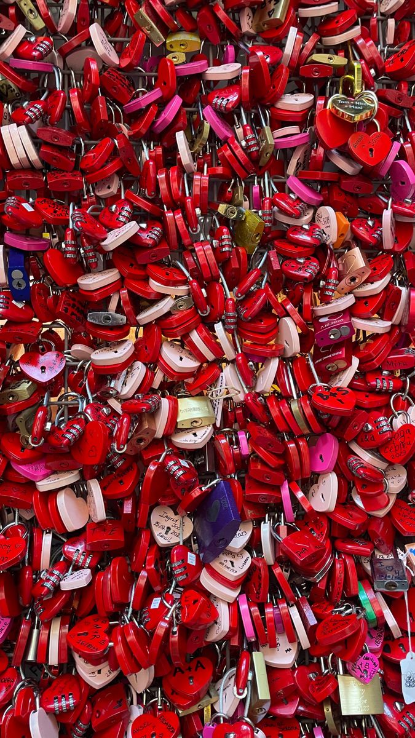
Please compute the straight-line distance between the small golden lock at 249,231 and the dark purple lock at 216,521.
10.4 inches.

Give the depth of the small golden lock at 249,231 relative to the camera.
29.7 inches.

